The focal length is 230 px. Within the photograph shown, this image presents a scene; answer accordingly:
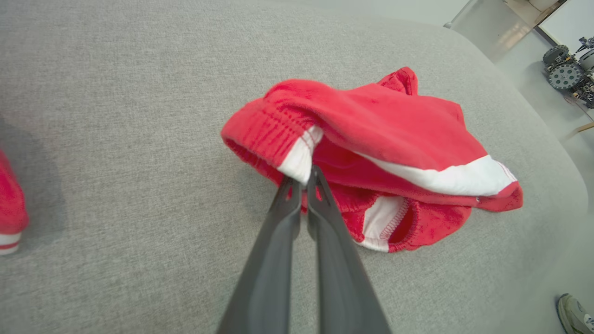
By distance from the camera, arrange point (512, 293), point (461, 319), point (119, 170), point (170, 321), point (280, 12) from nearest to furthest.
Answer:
point (170, 321), point (119, 170), point (461, 319), point (512, 293), point (280, 12)

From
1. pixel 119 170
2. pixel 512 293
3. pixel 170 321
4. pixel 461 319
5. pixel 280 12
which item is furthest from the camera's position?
pixel 280 12

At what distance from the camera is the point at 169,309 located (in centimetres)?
12.5

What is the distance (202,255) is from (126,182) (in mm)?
69

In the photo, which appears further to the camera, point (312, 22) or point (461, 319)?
point (312, 22)

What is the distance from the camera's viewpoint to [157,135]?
16.6 cm

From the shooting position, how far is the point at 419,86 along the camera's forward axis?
314 mm

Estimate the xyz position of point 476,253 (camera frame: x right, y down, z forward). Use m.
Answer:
(0.180, 0.093, 0.219)

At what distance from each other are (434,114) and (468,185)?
0.209 feet

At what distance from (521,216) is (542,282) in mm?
77

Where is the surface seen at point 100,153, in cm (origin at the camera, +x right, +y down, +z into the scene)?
(-13.1, -0.4, 14.8)

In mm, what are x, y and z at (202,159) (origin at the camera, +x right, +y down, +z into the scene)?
(-70, 0, 167)

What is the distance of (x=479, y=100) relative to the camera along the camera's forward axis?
0.362 meters

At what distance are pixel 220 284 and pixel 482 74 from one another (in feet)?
1.829

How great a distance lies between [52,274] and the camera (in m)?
0.114

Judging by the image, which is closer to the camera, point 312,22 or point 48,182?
point 48,182

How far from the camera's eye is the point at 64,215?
127mm

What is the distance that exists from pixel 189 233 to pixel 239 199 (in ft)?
0.125

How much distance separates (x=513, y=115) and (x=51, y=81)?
610 millimetres

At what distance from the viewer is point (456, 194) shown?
6.69 inches

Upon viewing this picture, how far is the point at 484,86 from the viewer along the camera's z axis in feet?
1.317

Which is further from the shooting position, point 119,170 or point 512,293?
point 512,293

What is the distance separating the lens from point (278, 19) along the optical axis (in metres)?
0.294
